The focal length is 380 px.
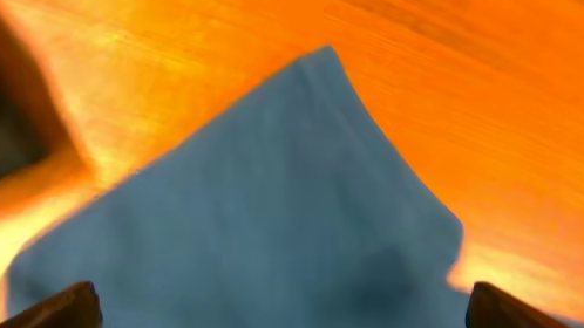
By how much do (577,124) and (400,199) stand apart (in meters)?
0.184

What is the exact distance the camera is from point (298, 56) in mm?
253

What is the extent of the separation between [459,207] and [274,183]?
0.138 metres

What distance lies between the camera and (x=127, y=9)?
0.225 meters

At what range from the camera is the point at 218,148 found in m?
0.231

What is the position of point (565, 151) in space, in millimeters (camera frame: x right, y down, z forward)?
(224, -10, 312)

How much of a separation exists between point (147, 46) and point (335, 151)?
0.440 feet

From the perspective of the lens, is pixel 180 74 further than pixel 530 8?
No

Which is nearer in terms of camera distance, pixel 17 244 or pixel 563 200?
pixel 17 244

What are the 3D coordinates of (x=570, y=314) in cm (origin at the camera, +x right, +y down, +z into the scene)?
(21.6, 11.7, 29.4)

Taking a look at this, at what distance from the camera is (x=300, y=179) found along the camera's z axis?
0.244 meters

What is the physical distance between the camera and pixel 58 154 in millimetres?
205

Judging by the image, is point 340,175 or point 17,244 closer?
point 17,244

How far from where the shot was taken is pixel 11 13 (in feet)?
0.676

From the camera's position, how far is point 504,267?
0.281m

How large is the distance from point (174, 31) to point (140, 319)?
0.555 feet

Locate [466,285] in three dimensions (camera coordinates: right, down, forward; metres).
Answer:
(0.123, 0.086, 0.270)

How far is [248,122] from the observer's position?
0.238 metres

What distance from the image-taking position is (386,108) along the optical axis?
0.880ft

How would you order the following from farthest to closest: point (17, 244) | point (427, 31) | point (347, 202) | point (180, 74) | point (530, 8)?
1. point (530, 8)
2. point (427, 31)
3. point (347, 202)
4. point (180, 74)
5. point (17, 244)

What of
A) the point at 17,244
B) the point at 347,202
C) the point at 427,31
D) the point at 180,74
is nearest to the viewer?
the point at 17,244

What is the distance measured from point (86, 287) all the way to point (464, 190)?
259mm

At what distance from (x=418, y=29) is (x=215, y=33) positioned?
150mm
